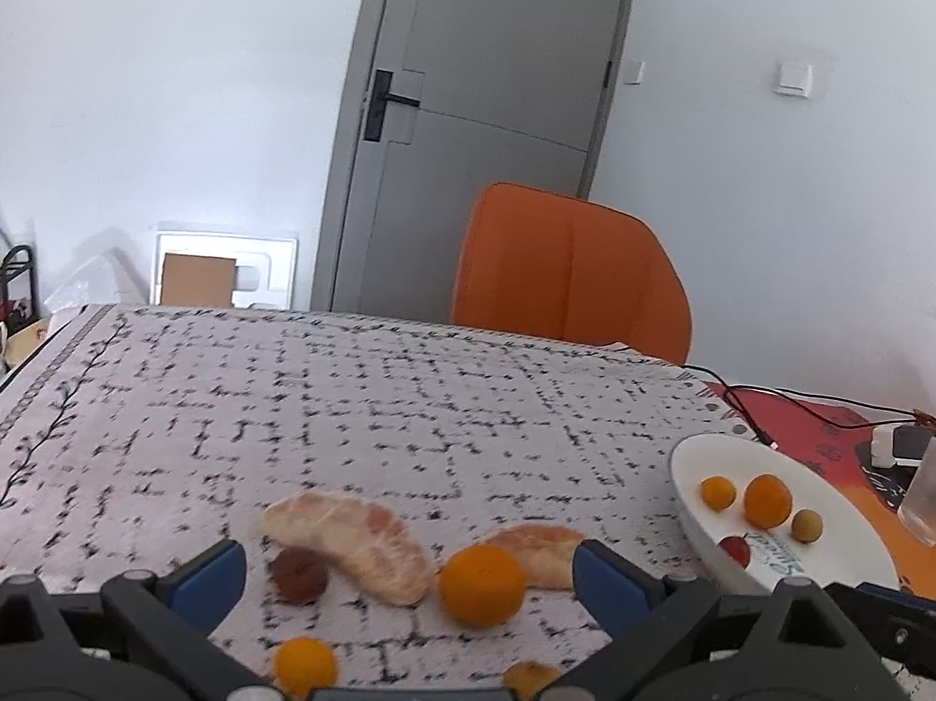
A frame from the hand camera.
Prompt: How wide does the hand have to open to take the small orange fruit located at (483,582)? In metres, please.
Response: About 0.038m

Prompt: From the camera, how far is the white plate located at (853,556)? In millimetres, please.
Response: About 287mm

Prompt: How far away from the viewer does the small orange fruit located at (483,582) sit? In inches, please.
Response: About 8.7in

